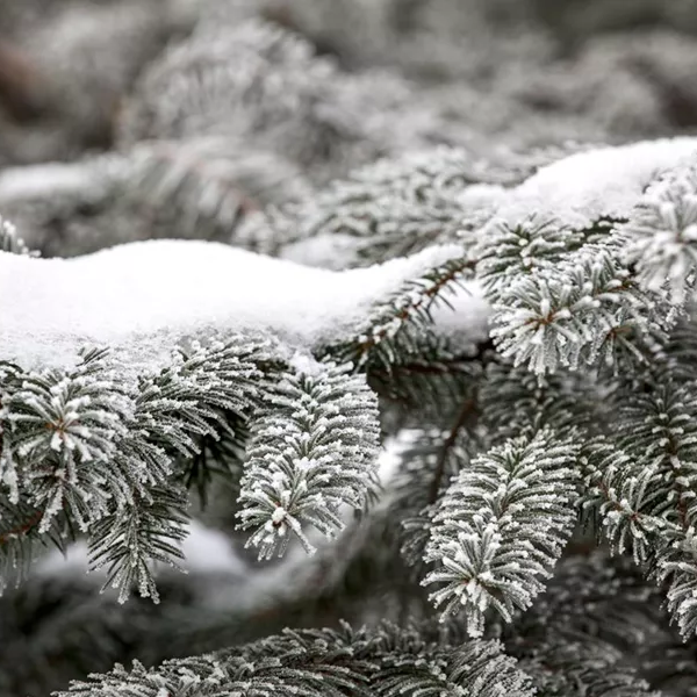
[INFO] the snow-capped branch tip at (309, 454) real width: 5.6 centimeters
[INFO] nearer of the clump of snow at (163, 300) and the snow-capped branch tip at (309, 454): the snow-capped branch tip
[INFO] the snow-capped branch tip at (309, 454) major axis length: 8.7 centimeters
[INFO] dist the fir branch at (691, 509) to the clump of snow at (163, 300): 25.8 centimeters
